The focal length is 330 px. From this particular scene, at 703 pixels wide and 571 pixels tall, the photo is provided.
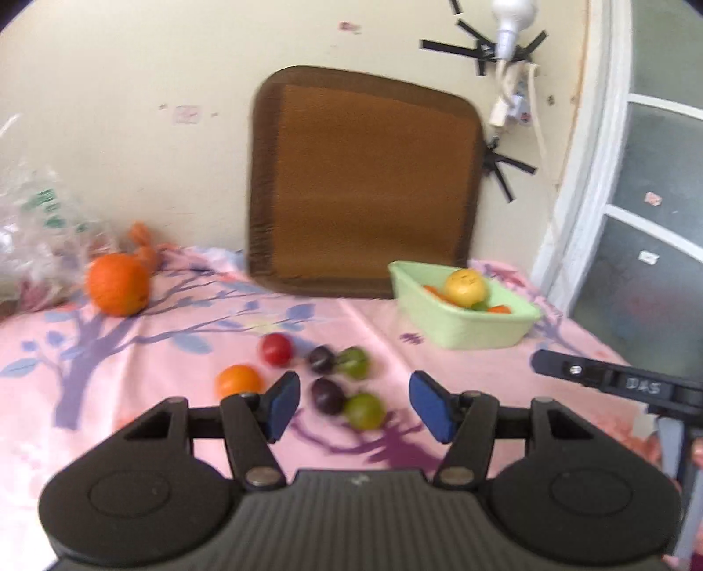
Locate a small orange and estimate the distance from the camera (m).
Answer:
(238,381), 0.202 m

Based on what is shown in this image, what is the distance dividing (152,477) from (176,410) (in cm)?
3.4

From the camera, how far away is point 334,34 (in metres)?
0.352

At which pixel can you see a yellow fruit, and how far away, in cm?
[465, 286], 44.4 cm

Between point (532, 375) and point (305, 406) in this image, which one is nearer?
point (305, 406)

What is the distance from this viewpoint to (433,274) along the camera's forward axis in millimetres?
477

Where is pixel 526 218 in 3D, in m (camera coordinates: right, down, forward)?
(0.367, -0.183, 0.638)

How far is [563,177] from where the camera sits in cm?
61.7

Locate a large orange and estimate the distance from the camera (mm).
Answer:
(117,284), 245 mm

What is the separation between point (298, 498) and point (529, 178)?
720 mm

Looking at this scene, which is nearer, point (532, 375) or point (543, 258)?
point (532, 375)

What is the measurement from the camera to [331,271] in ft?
1.579

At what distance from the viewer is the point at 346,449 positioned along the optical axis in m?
0.201

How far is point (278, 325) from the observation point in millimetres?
326

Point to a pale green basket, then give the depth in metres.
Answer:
(466, 327), 0.334 metres

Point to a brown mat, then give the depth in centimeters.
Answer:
[365,180], 46.2 centimeters

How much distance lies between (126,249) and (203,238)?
0.119 metres

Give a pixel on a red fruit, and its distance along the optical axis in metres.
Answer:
[277, 349], 0.253 metres

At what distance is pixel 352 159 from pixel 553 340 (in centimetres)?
40.7

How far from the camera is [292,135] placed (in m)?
0.400

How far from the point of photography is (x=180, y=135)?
1.157 ft

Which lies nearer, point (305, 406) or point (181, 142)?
point (305, 406)

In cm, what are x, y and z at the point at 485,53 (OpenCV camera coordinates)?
(22.3, -44.0, 42.3)
